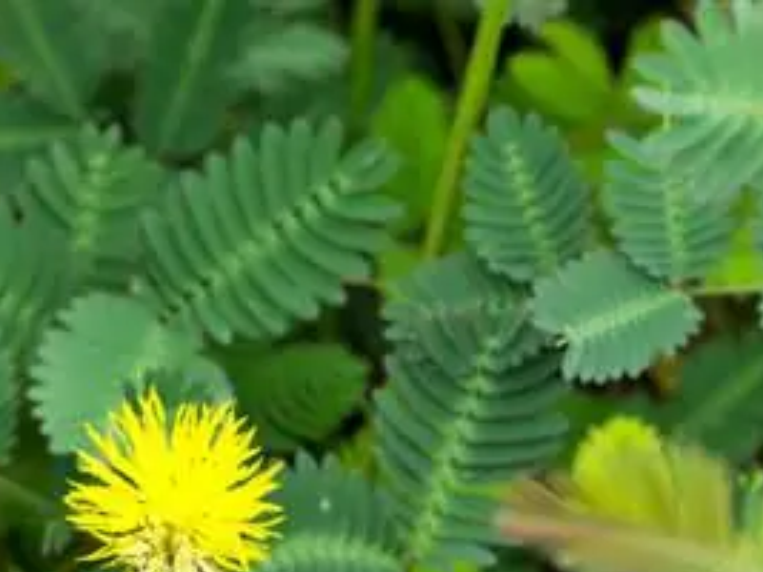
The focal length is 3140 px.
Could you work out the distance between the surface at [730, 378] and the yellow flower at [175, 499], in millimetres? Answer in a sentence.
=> Measured in 3D, the distance from the surface at [730, 378] to the yellow flower at [175, 499] is 136 mm.
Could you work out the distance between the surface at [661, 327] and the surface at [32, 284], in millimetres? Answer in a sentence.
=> Measured in 3D, the distance from the surface at [661, 327] to the surface at [32, 284] is 92 mm.
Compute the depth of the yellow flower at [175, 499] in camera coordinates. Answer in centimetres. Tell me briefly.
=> The depth of the yellow flower at [175, 499] is 38.2 cm.
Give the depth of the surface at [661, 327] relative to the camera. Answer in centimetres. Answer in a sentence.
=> Measured from the camera, the surface at [661, 327] is 43.0 cm away.
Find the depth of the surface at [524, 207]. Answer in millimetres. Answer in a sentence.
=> The surface at [524, 207] lies at roughly 448 mm from the camera.
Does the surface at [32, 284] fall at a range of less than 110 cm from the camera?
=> yes
